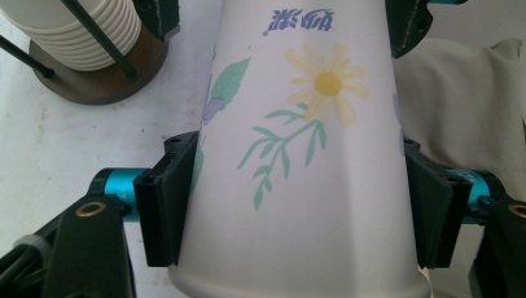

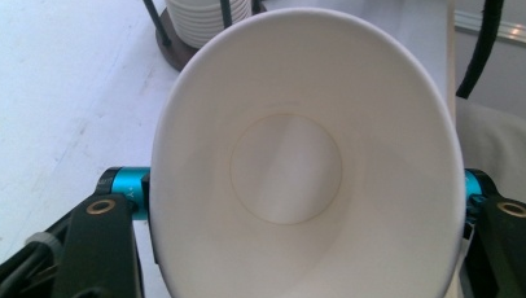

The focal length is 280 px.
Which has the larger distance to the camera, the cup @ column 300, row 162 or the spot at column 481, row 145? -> the spot at column 481, row 145
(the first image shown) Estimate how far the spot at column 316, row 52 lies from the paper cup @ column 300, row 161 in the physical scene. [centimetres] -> approximately 3 centimeters
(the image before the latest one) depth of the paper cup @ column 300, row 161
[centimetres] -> approximately 7 centimeters
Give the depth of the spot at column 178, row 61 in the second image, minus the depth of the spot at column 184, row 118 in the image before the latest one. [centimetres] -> 3 centimeters
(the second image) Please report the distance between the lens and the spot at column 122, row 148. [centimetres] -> approximately 23 centimeters
